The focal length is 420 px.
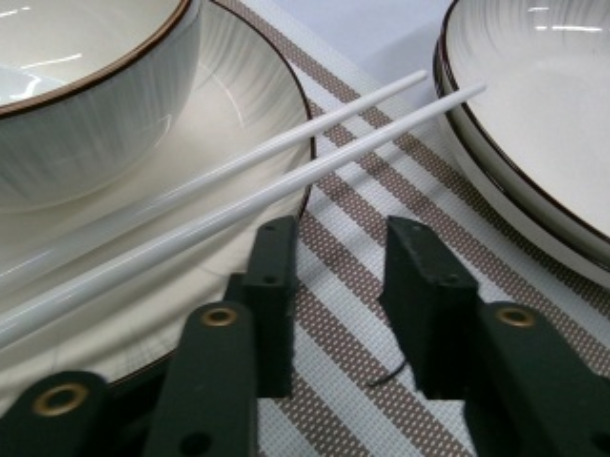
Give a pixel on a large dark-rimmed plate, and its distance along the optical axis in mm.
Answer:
(588, 122), 199 mm

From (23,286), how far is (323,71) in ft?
0.521

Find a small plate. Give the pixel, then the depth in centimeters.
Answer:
(216, 105), 17.3 centimeters

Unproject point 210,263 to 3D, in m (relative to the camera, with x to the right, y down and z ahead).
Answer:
(-0.031, 0.011, 0.135)

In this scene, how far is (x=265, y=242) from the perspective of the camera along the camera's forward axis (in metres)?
0.086

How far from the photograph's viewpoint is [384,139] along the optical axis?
0.129m

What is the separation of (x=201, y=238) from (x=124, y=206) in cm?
5.4

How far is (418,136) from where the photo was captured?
0.193 metres

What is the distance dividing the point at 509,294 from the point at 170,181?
0.438ft

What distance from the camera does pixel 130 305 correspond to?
12.6 cm

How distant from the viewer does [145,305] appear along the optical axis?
0.413 ft

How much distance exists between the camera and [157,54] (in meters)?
0.094

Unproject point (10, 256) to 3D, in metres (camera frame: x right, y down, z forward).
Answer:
(-0.097, 0.009, 0.136)

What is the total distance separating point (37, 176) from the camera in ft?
0.309

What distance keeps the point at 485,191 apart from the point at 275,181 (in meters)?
0.086

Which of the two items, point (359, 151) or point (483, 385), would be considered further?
point (359, 151)

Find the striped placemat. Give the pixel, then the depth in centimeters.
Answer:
(359,315), 14.4 centimeters

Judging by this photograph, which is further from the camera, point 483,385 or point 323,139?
point 323,139

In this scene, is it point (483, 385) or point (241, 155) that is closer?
point (483, 385)

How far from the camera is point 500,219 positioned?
174mm

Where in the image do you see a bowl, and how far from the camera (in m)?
(44, 105), 0.080 m
